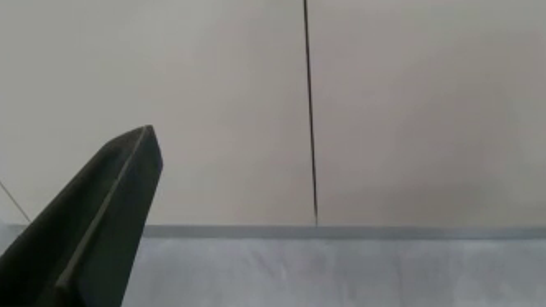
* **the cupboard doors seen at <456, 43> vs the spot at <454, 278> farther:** The spot at <454, 278>
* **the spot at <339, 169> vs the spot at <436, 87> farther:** The spot at <339, 169>
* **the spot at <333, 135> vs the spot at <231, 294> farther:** The spot at <231, 294>
